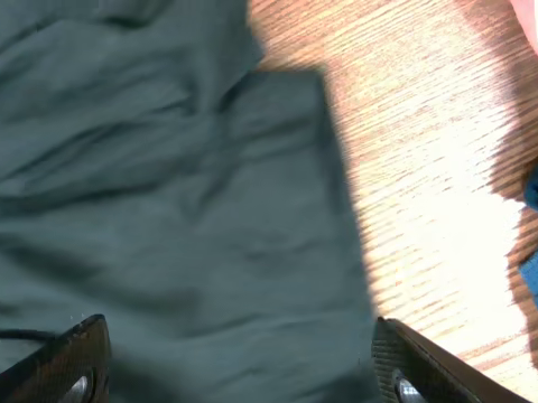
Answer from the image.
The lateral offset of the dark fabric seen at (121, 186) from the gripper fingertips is 8 cm to the left.
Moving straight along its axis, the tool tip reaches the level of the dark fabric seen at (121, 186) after 13 cm.
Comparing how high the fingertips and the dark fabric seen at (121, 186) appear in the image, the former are lower.
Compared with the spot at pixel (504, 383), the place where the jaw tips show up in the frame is higher.
